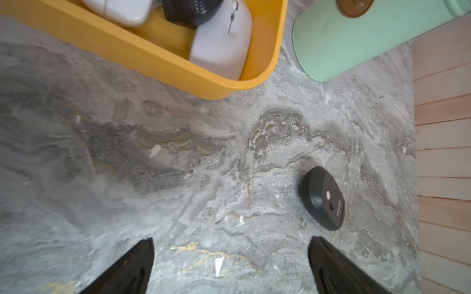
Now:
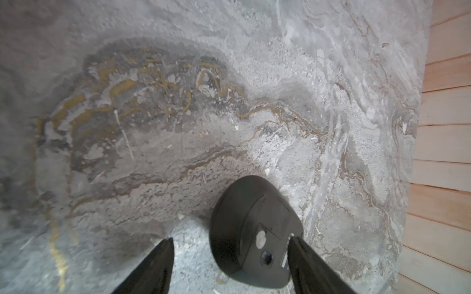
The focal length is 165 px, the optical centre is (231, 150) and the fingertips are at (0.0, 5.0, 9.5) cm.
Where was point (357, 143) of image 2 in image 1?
[370, 158]
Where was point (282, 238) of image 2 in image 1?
[336, 200]
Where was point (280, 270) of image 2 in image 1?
[336, 215]
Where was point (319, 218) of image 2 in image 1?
[350, 204]
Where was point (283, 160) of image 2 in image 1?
[328, 164]
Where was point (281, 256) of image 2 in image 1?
[336, 209]
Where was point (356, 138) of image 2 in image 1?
[369, 154]
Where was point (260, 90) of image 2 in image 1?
[315, 126]
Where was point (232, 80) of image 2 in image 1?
[304, 122]
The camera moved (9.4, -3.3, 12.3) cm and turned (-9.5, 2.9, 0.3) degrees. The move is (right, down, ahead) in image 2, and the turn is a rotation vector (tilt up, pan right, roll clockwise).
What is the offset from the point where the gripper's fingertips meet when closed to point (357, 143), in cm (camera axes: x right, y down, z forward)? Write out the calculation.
Same point in image 1: (370, 158)
Lens distortion: small, but non-square pixels can throw off triangulation
Estimated depth ≈ 20.8 cm
Right of the camera = (x − centre x) × depth / focal length = (357 − 231) × 20.8 / 165 = 15.9 cm
Down from the camera = (y − centre y) × depth / focal length = (143 − 150) × 20.8 / 165 = -0.9 cm
Offset = (right, down, depth) − fingertips = (15.9, -0.9, 20.8) − (0.0, 5.0, 9.5) = (15.9, -5.9, 11.3) cm
Between the fingers? no
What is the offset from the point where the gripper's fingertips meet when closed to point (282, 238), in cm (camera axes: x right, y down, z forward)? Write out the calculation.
Same point in image 1: (336, 200)
Lens distortion: small
Corrected for the turn = (336, 200) rotated by (9.5, -2.9, -0.3) degrees = (321, 170)
Shift in y = 170 − 238 = -68 px
Pixels from centre = 170 − 150 = 20 px
Depth = (focal length × move down − pixels from centre × move ahead) / shift = (165 × (-3.3) − 20 × 12.3) / (-68) = (-544.5 − 246) / (-68) = -790.5 / (-68) = 11.6 cm
Right of the camera ≈ 3.6 cm
Down from the camera ≈ 5.8 cm
Offset = (right, down, depth) − fingertips = (3.6, 5.8, 11.6) − (0.0, 5.0, 9.5) = (3.6, 0.8, 2.1) cm
Between the fingers? maybe
